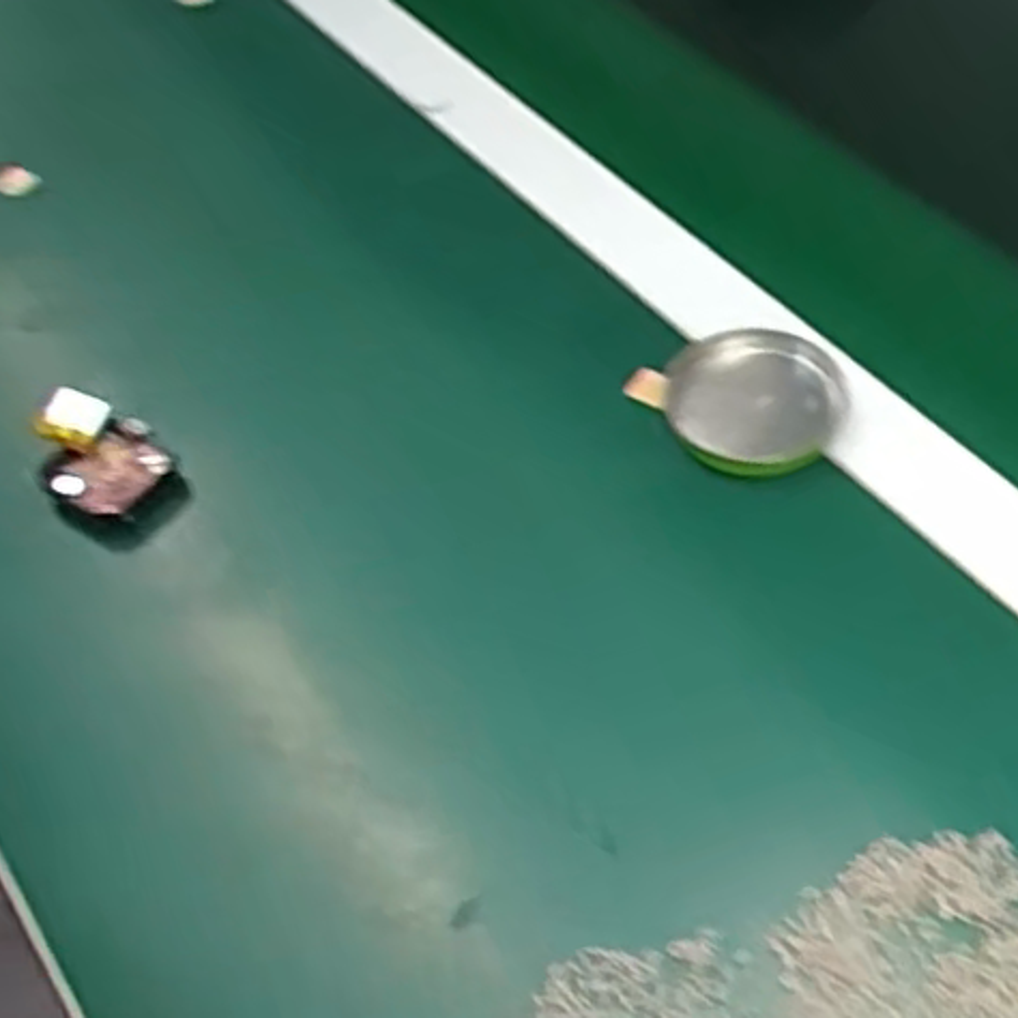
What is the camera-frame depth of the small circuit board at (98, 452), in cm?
47.9
